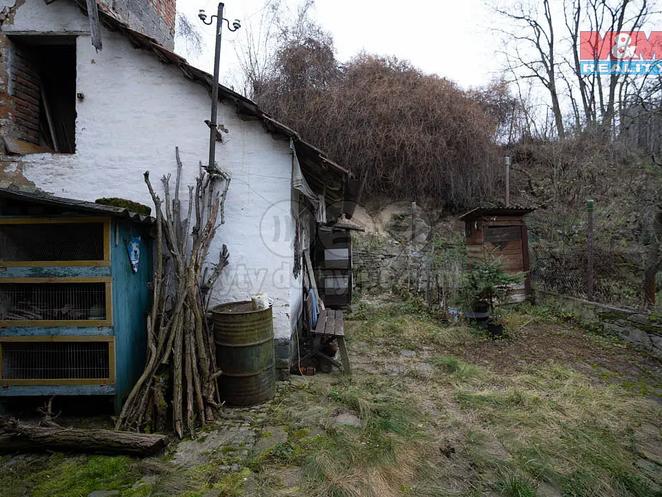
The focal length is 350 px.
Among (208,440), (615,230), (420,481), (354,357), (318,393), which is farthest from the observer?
(615,230)

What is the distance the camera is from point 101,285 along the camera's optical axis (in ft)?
12.8

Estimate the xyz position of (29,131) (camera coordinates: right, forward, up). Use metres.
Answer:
(-4.35, 5.28, 1.69)

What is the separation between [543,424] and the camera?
3659 millimetres

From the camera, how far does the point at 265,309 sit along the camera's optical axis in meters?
4.30

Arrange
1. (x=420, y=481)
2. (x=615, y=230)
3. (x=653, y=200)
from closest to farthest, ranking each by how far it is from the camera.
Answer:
1. (x=420, y=481)
2. (x=653, y=200)
3. (x=615, y=230)

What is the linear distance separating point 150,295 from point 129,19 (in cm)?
540

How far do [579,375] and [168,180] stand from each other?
6451 millimetres

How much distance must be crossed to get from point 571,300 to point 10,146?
10.9 metres

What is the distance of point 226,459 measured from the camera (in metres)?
3.15

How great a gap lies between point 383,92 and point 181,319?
387 inches

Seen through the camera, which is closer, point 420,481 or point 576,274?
point 420,481

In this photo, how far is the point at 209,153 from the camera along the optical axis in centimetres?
471

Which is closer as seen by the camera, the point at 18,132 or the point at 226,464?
the point at 226,464

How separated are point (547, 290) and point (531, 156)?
23.9ft

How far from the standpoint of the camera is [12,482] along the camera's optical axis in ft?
9.40

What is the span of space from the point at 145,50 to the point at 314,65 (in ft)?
25.6

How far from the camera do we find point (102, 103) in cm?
489

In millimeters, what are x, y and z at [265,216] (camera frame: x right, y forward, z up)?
(-871, 4790, 434)

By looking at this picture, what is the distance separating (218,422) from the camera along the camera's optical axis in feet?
12.4

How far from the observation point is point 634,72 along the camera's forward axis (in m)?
11.3

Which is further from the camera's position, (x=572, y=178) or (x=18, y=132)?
(x=572, y=178)

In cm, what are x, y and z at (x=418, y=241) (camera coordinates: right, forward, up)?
(291, 1154, 24)
